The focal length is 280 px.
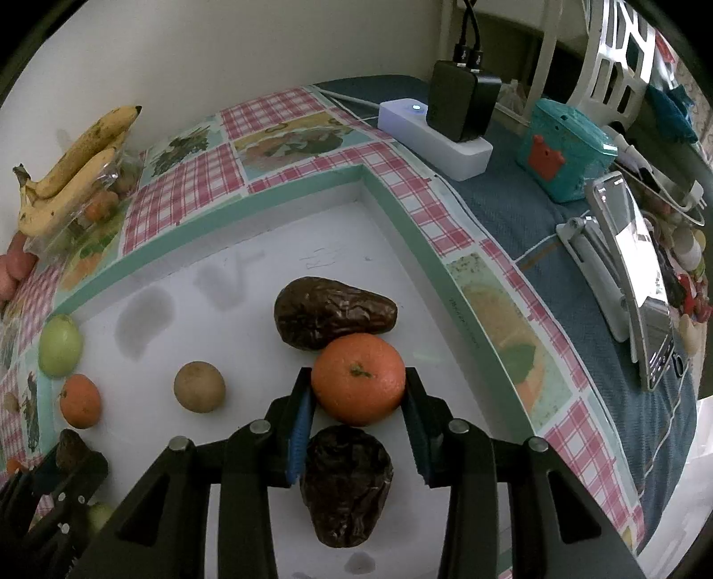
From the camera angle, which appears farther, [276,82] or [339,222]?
[276,82]

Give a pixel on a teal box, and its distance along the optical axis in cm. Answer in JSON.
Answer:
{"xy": [566, 167], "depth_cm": 16.6}

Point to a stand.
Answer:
(599, 281)

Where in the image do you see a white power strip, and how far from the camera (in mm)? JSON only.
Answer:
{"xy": [435, 138], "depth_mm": 192}

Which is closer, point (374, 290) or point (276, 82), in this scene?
point (374, 290)

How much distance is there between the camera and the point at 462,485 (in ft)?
0.175

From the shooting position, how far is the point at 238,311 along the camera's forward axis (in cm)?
14.6

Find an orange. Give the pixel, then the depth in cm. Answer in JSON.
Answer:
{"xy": [358, 385], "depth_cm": 9.8}

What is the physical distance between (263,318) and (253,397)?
0.143 ft

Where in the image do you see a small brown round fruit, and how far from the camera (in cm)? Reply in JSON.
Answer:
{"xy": [199, 386], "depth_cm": 10.7}

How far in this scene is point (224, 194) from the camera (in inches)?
7.31

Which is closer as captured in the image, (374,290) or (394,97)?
(374,290)

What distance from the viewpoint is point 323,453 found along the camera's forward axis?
0.089m

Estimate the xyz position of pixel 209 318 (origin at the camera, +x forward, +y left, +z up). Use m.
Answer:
(0.144, 0.086, -0.007)

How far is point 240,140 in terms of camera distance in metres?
0.243

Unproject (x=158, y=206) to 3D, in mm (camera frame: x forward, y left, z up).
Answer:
(191, 181, 91)

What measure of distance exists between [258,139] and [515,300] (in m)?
0.283

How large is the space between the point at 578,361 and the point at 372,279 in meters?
0.147

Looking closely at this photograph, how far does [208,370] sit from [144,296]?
0.096 meters

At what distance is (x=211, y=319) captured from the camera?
0.144 metres

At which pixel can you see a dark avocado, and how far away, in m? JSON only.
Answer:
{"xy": [332, 317], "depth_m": 0.115}

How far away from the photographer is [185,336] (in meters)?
0.139

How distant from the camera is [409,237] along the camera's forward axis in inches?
5.69
